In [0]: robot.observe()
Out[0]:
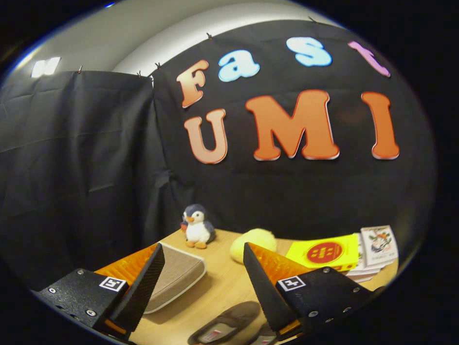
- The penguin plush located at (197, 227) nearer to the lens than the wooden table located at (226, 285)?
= no
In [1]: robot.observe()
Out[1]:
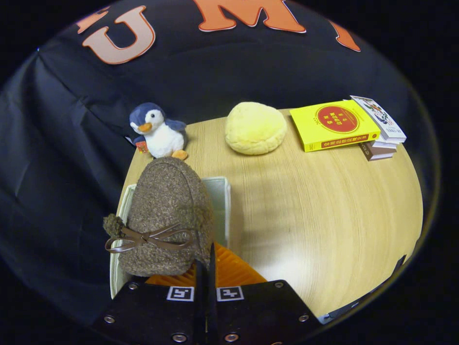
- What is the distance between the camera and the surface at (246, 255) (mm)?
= 305
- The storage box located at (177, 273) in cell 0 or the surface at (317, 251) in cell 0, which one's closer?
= storage box located at (177, 273) in cell 0
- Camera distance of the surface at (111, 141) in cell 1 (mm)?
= 695
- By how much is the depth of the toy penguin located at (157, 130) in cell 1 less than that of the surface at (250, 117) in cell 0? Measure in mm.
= 329
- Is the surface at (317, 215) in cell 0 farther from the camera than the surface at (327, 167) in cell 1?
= yes
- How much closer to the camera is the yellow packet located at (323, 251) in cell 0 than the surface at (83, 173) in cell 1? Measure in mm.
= 176
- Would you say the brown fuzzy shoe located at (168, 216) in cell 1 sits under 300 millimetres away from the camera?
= yes
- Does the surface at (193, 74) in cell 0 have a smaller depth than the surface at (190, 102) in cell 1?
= no
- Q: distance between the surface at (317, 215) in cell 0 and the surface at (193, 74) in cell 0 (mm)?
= 1223
